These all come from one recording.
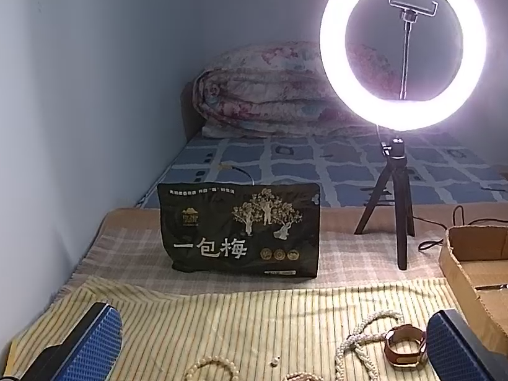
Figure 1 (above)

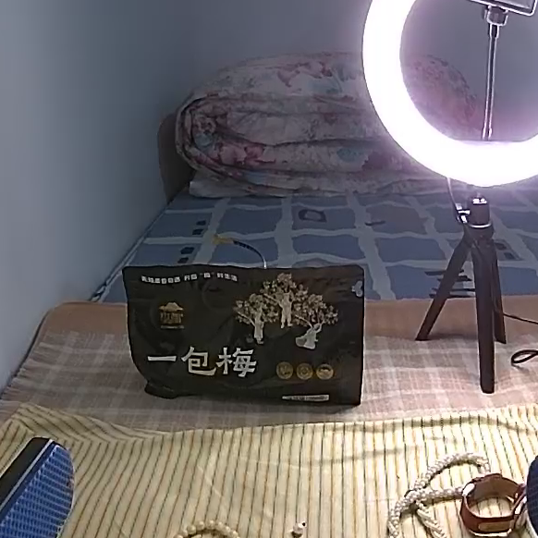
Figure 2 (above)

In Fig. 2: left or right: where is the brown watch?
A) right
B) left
A
